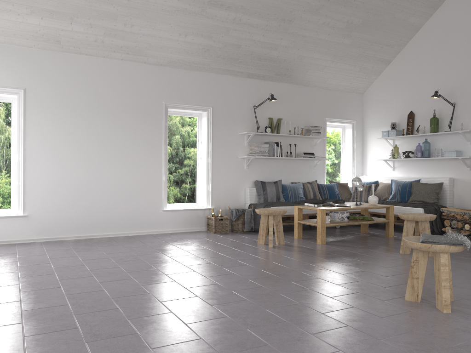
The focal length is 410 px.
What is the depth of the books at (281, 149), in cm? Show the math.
Endpoints: (280, 142), (281, 157)
Real size ≈ 27.4 cm
Size in pixels = √((281 - 280)² + (157 - 142)²) = 15 px
Depth = focal length · real size / size in pixels = 410 · 27.4 / 15 = 748.9 cm
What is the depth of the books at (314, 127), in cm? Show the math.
Endpoints: (304, 126), (321, 128)
Real size ≈ 33.1 cm
Size in pixels = √((321 - 304)² + (128 - 126)²) = 17 px
Depth = focal length · real size / size in pixels = 410 · 33.1 / 17 = 798.3 cm
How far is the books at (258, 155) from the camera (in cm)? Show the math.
Endpoints: (248, 154), (268, 155)
Real size ≈ 36.3 cm
Size in pixels = √((268 - 248)² + (155 - 154)²) = 20 px
Depth = focal length · real size / size in pixels = 410 · 36.3 / 20 = 744.1 cm
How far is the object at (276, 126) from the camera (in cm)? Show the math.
Endpoints: (272, 117), (272, 133)
Real size ≈ 28.4 cm
Size in pixels = 133 - 117 = 16 px
Depth = focal length · real size / size in pixels = 410 · 28.4 / 16 = 727.8 cm
